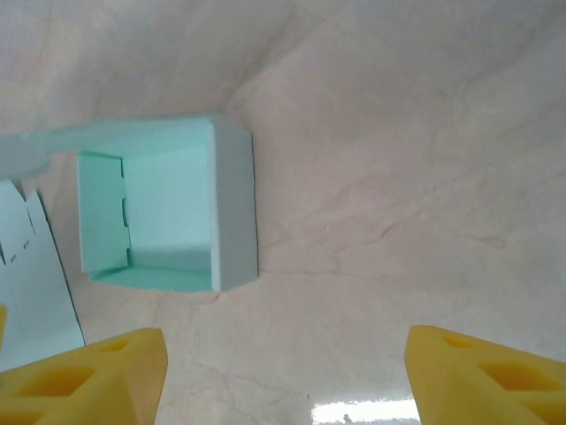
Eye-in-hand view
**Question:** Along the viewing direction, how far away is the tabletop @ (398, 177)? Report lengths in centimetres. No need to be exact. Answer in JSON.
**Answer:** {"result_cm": 19}

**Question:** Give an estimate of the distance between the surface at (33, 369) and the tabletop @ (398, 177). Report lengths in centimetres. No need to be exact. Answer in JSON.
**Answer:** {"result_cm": 17}

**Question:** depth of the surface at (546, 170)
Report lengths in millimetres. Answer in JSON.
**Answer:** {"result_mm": 152}

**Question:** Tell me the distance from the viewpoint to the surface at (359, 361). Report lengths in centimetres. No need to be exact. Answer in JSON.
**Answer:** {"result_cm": 20}

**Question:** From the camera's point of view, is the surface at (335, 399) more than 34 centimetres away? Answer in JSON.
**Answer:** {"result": false}

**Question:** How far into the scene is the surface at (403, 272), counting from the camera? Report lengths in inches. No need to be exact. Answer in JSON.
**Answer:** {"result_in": 7}

